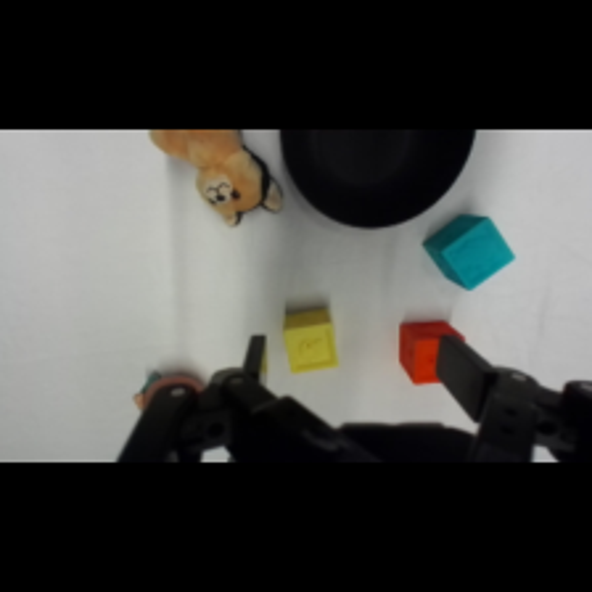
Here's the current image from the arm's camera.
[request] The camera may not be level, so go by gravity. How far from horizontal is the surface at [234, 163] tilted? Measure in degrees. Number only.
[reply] 22
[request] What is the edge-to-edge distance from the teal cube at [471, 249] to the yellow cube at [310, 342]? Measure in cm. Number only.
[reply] 13
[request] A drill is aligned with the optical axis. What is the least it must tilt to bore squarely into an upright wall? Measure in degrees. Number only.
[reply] 73
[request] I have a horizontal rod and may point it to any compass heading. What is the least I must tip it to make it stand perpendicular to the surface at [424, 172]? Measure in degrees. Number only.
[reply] 25
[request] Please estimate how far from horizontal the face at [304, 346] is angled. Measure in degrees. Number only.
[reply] 1
